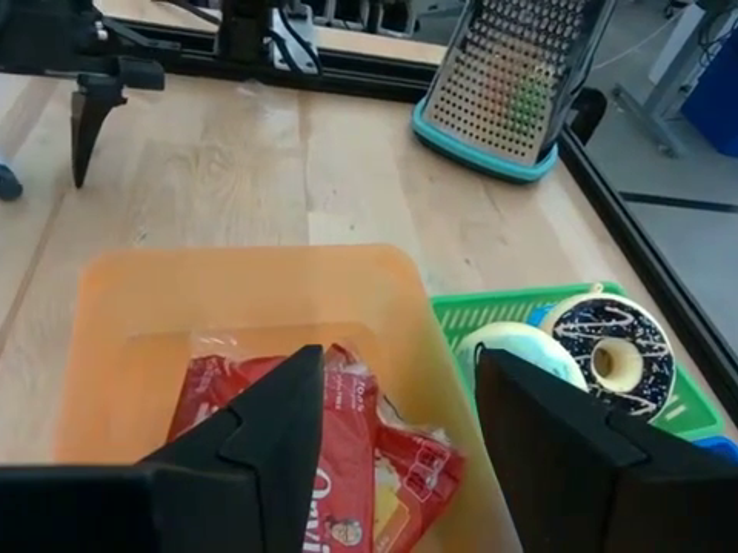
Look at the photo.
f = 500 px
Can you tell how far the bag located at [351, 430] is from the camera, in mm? Approx. 232 millimeters
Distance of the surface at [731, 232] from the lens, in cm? Approx. 222.4 centimeters
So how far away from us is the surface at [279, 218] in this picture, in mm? Approx. 407 millimeters
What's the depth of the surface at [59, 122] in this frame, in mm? Approx. 429 millimeters
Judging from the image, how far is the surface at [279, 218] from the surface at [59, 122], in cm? Approx. 22.2 centimeters
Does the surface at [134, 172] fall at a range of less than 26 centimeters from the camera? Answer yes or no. No
